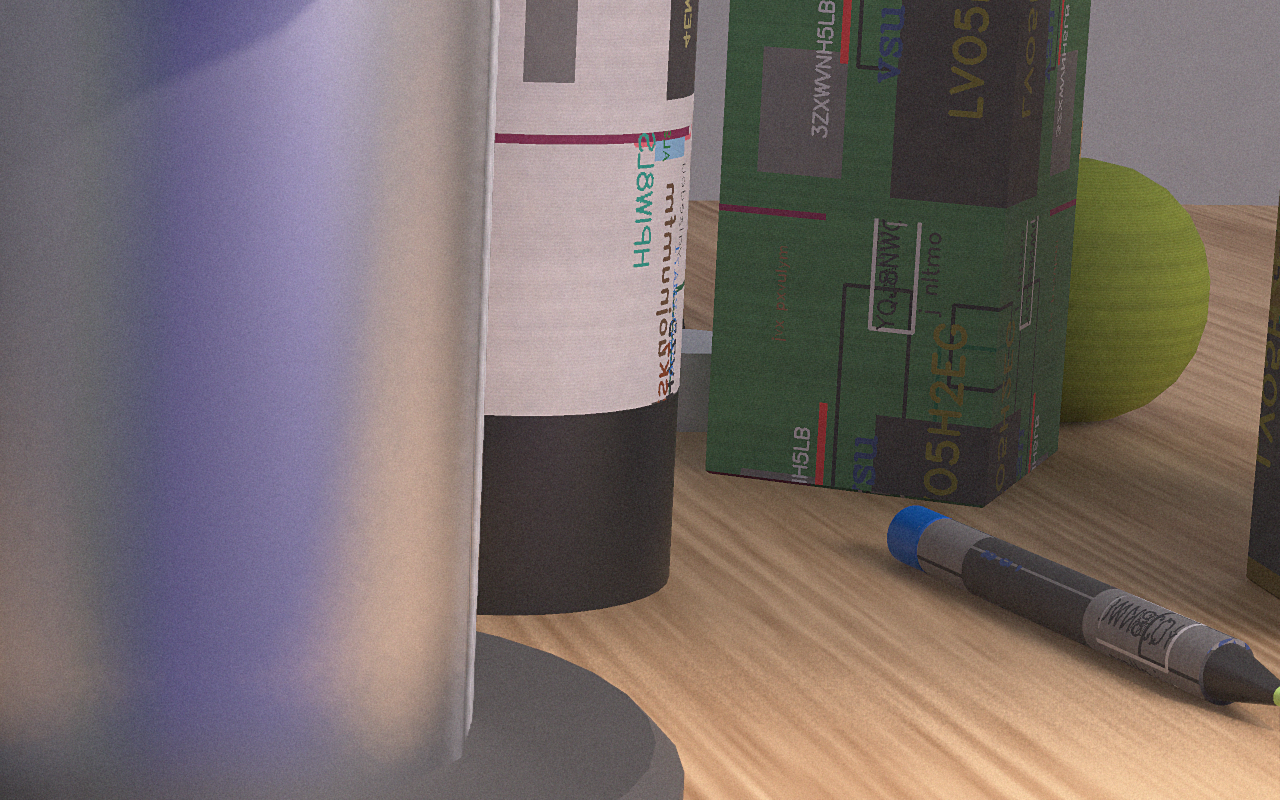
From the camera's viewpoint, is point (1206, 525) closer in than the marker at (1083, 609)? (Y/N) N
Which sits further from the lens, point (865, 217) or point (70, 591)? I think point (865, 217).
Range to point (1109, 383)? Estimated at 801 millimeters.
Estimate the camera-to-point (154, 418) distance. Somewhere near 366 millimeters.
